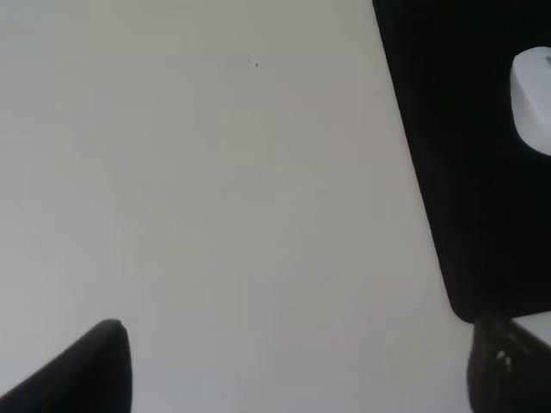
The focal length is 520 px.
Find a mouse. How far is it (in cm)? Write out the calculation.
Location: (534, 95)
Edges: (530, 48), (530, 147)
Span in pixels = 147 - 48 = 99 px
Real span ≈ 8.4 cm
Distance from the camera = focal length · real span / span in pixels = 520 · 8.4 / 99 = 44.1 cm
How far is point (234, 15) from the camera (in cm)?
45.3
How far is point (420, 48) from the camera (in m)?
0.442
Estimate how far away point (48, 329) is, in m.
0.366
